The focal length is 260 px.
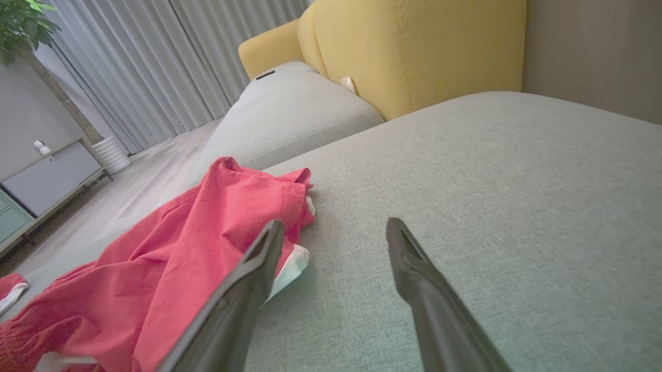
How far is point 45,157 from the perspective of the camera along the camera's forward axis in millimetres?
1973

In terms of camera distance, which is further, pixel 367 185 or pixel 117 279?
pixel 367 185

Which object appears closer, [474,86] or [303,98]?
[474,86]

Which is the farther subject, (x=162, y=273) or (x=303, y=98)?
(x=303, y=98)

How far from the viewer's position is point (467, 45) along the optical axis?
50.8 cm

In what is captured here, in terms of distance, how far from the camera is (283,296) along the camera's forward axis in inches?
7.95

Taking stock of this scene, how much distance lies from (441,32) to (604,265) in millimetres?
508

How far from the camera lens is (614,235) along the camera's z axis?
16.4 centimetres

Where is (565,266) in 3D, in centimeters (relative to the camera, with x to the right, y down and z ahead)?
(15.1, 3.9, 16.0)

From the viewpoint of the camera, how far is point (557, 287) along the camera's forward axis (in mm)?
153

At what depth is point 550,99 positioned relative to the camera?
1.136 feet

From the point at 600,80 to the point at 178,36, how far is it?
3.819 meters

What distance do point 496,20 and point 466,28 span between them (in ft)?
0.219

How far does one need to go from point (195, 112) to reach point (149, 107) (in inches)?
21.93

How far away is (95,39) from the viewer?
2.778 metres

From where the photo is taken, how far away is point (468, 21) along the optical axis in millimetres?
484

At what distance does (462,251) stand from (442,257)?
15mm

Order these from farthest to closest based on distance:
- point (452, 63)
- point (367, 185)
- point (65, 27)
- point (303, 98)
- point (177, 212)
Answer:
point (65, 27) > point (303, 98) > point (452, 63) > point (367, 185) > point (177, 212)

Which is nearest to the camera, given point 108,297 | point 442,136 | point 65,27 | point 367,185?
point 108,297

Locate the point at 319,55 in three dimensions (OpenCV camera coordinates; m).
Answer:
(-0.072, -0.893, 1.494)

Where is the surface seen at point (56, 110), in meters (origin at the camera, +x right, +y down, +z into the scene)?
(-2.937, -1.026, 2.572)

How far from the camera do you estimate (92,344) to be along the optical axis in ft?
0.579

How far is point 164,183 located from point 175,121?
1.961m
